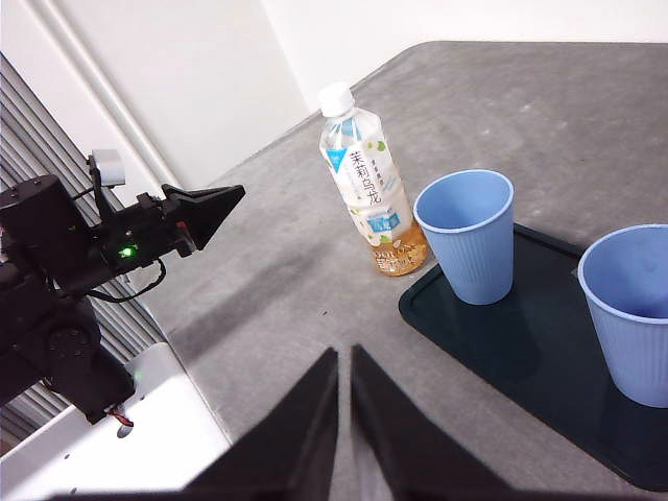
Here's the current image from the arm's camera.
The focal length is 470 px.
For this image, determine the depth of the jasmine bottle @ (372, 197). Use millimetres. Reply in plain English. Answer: The range from the camera to the jasmine bottle @ (372, 197) is 434 millimetres.
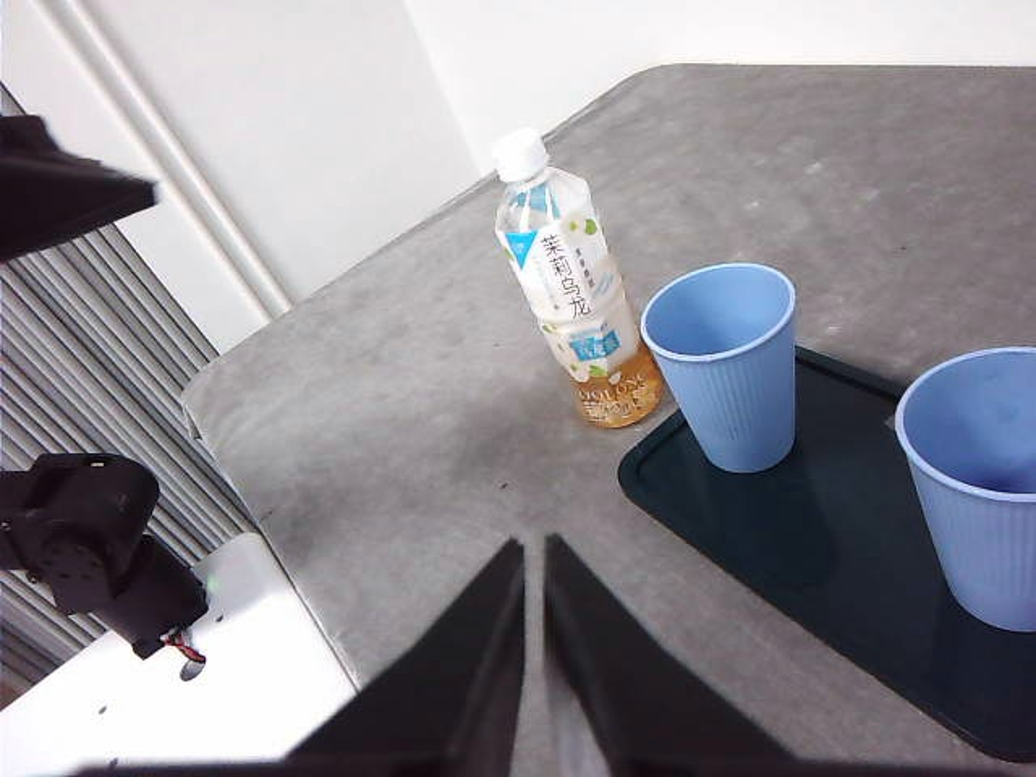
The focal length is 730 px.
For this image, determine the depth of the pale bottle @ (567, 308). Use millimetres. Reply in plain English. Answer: The range from the camera to the pale bottle @ (567, 308) is 437 millimetres.
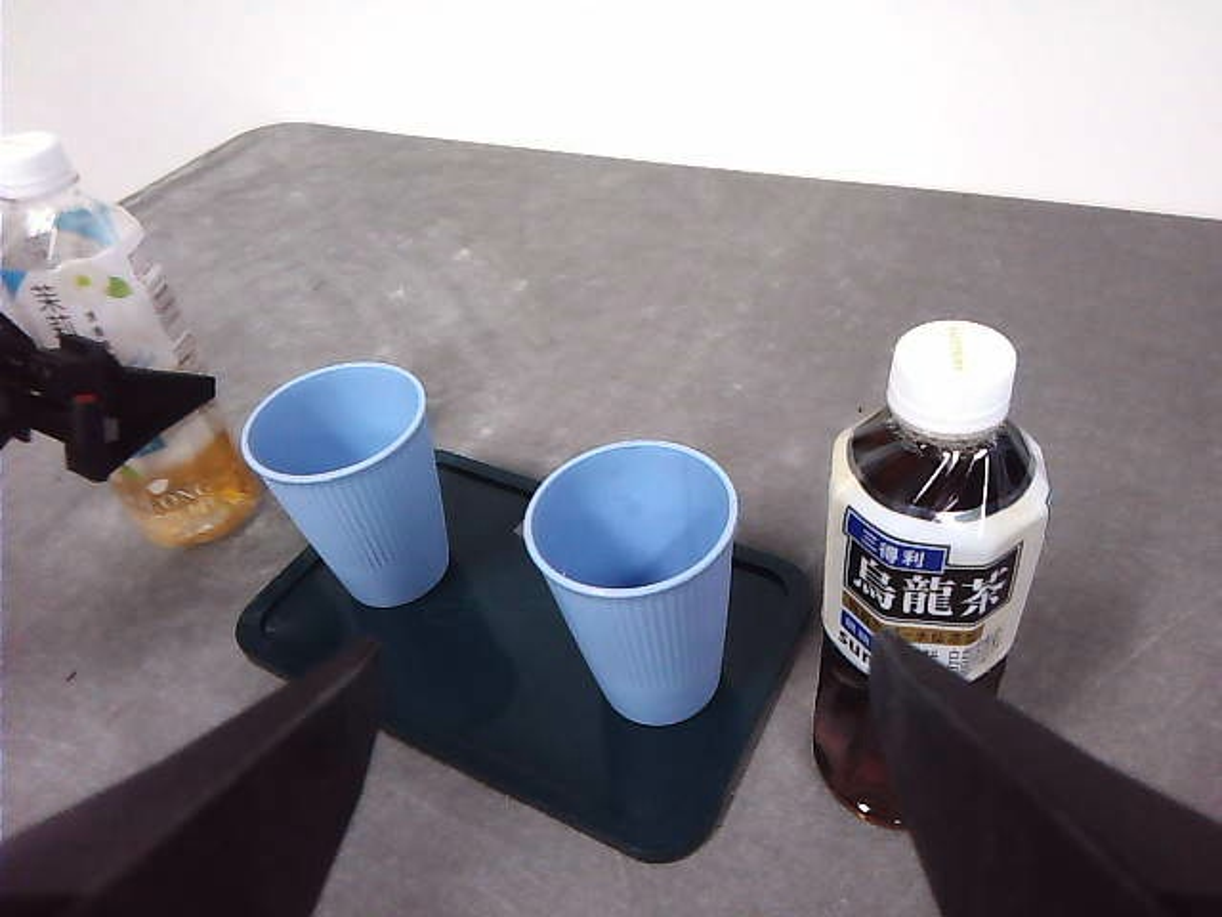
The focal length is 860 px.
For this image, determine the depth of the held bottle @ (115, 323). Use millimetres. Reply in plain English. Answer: The range from the camera to the held bottle @ (115, 323) is 383 millimetres.
